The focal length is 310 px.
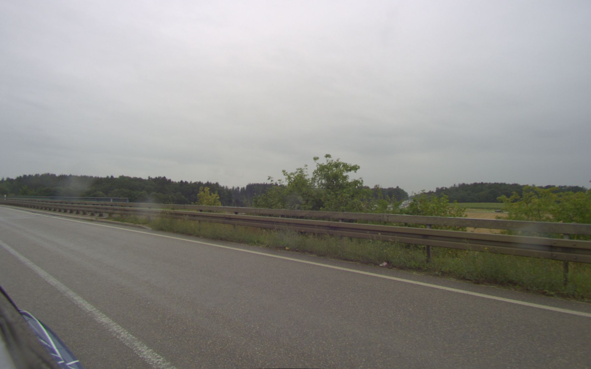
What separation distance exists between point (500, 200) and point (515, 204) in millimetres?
475

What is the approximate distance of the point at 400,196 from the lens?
376 inches

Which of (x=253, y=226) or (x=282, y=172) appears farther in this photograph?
(x=282, y=172)

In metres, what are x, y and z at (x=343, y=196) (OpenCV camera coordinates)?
(2.07, 0.47, 12.02)

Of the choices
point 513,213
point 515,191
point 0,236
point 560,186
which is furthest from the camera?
point 0,236

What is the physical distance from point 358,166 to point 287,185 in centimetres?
339

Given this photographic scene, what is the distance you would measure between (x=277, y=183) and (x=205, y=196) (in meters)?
9.33

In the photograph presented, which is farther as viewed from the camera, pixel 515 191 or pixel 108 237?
pixel 108 237

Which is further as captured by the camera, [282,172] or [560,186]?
[282,172]

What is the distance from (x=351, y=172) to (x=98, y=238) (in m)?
9.44

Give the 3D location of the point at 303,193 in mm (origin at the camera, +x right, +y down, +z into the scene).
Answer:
(536, 404, 12940)

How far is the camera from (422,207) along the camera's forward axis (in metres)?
8.98

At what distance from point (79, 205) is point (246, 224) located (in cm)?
1655

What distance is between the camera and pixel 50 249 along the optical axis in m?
8.04

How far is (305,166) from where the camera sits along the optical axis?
12810 millimetres

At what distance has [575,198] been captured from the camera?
27.5 ft

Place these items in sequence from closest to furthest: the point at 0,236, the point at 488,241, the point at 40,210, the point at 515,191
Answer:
1. the point at 488,241
2. the point at 515,191
3. the point at 0,236
4. the point at 40,210

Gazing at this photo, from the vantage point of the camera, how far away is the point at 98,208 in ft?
54.7

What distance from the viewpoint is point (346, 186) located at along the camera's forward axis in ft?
39.9

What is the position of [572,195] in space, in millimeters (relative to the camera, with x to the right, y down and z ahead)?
(7416, 300, 8096)

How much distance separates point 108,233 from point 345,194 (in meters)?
8.75

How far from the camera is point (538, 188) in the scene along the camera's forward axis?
24.1 ft

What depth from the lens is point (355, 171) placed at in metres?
12.7
